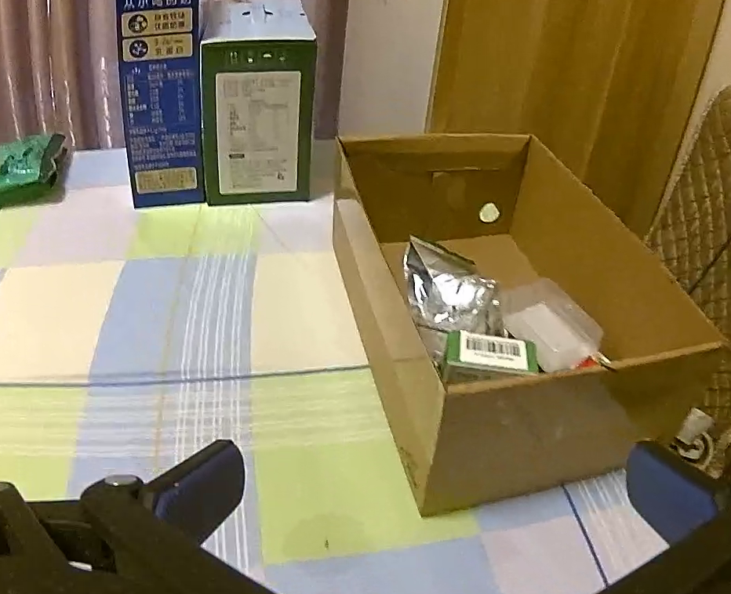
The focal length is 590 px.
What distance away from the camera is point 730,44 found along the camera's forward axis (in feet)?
2.63

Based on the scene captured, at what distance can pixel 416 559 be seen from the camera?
360 mm

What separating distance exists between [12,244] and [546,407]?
60.9cm

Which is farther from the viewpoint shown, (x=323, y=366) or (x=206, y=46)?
(x=206, y=46)

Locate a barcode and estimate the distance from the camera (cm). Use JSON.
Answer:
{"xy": [496, 349], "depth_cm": 35.4}

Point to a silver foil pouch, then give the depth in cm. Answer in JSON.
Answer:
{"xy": [450, 290], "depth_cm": 47.6}

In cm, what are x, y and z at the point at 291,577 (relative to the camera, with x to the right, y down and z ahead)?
(-5.2, 18.0, 34.5)

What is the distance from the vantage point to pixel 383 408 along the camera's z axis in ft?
1.53

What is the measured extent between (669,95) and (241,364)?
865 millimetres

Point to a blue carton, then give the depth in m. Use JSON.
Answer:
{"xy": [164, 86], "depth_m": 0.590}

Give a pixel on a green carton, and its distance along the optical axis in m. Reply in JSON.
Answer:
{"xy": [258, 106], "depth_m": 0.620}

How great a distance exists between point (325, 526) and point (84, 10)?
60.09 inches

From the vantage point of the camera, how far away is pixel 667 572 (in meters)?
0.06

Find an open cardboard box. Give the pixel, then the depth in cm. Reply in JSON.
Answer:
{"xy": [630, 274], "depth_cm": 45.2}

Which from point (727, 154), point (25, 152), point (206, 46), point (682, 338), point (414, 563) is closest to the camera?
point (414, 563)

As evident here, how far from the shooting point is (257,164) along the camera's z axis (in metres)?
0.67

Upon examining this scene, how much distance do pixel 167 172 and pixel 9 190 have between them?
0.23 metres

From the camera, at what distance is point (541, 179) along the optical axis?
0.58m

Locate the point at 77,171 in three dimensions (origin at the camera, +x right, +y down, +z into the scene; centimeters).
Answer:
(-41.3, -17.7, 74.8)

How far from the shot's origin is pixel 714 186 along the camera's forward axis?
0.81 meters

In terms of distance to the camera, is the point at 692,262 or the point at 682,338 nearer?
the point at 682,338

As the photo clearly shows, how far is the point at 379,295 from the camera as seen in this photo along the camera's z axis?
430 millimetres
